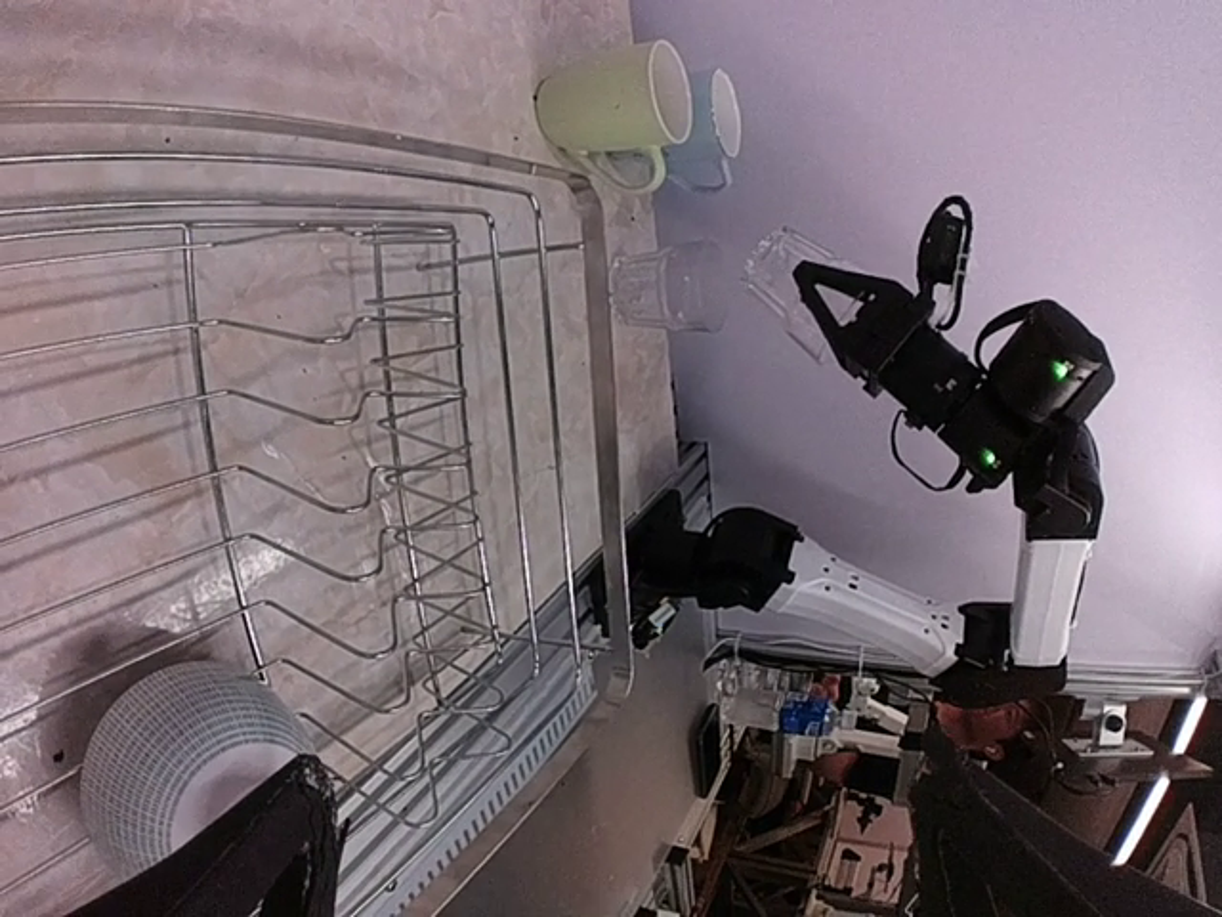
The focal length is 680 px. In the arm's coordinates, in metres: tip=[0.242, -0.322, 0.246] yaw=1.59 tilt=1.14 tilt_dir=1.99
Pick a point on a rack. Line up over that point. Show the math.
Rack: pixel (308, 358)
Where the gripper would land: (68, 577)
Error right in the image ≈ 0.134 m
Error up in the image ≈ 0.084 m
Image right, in the arm's axes = (cos(yaw), sin(yaw)) = (cos(1.59), sin(1.59)) = (-0.019, 1.000)
Image up, in the arm's axes = (-sin(yaw), cos(yaw)) = (-1.000, -0.019)
Move = error right * image right + error up * image up = 0.134 * (-0.019, 1.000) + 0.084 * (-1.000, -0.019) = (-0.087, 0.132) m
Target = tip + move = (0.242, -0.322) + (-0.087, 0.132) = (0.155, -0.190) m
Length of the move = sqrt((-0.087)^2 + 0.132^2) = 0.158 m
Lined up to begin with (within 0.02 m)? 0.158 >= 0.02, so no
